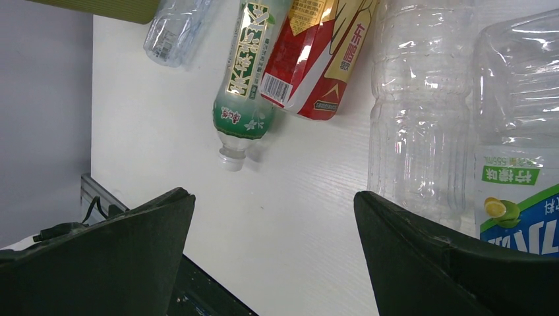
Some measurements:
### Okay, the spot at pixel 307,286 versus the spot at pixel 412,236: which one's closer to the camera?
the spot at pixel 412,236

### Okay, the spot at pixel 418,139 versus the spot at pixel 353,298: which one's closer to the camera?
the spot at pixel 418,139

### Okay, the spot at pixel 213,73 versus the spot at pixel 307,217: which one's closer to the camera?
the spot at pixel 307,217

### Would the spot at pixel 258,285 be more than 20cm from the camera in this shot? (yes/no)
yes

